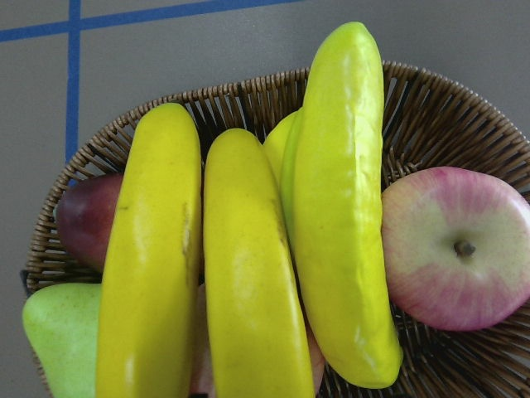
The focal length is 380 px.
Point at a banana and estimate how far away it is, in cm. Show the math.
Pixel: (150, 283)
Edge pixels: (109, 248), (199, 255)
Span in the image = √((199 − 109)² + (255 − 248)²) = 90 px
True span ≈ 3.8 cm
Distance = focal length × true span ÷ span in the image = 380 × 3.8 ÷ 90 = 16.0 cm
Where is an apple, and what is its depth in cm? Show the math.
Pixel: (455, 231)
Edge pixels: (455, 167), (455, 330)
Span in the image = 330 − 167 = 163 px
True span ≈ 7.5 cm
Distance = focal length × true span ÷ span in the image = 380 × 7.5 ÷ 163 = 17.5 cm
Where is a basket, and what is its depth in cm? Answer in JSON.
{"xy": [439, 123], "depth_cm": 23.3}
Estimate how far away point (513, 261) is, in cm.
16.8
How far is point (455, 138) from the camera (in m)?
0.23
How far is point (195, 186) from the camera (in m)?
0.18
